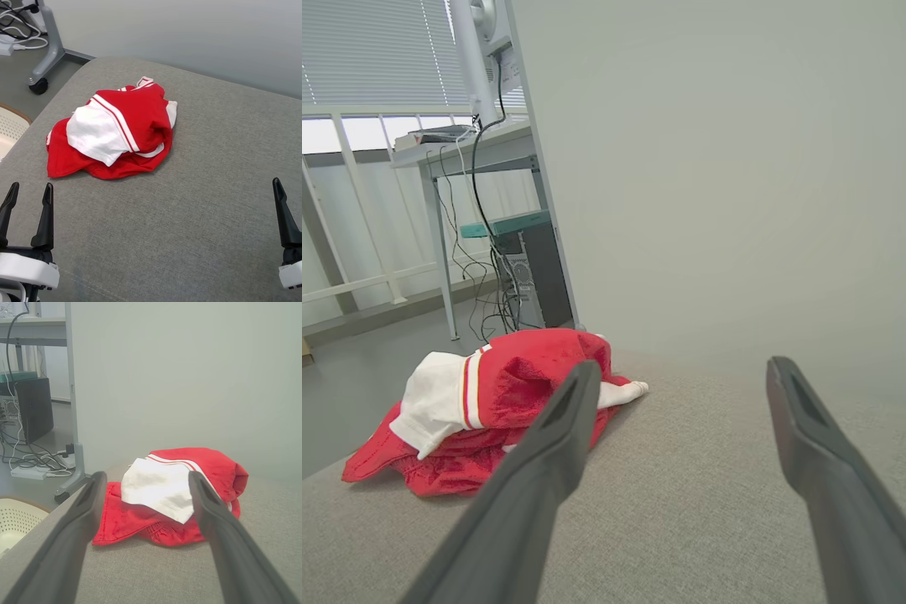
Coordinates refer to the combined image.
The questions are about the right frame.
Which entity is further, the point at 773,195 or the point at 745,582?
the point at 773,195

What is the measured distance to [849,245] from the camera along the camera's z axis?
0.56 metres

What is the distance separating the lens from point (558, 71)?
89.2 centimetres

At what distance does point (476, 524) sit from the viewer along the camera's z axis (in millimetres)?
65

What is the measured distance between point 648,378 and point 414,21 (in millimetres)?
2512

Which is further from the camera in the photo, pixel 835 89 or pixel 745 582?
pixel 835 89

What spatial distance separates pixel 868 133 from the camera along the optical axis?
0.51 m

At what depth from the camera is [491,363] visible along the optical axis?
0.34 m

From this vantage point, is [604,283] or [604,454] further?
[604,283]

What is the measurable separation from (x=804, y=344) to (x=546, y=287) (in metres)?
1.17

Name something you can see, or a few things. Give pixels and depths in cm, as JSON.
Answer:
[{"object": "garment", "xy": [493, 402], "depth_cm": 32.0}]

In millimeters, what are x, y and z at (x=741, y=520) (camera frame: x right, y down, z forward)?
(86, 139, 241)

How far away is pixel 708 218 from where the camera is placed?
0.73m

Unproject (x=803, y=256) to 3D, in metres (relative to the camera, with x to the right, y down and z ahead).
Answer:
(0.314, -0.074, 0.618)

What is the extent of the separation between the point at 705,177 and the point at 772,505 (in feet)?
1.92

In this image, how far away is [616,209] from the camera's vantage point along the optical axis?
892 millimetres

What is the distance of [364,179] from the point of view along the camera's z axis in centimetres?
220.6

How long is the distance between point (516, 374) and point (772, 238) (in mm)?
495
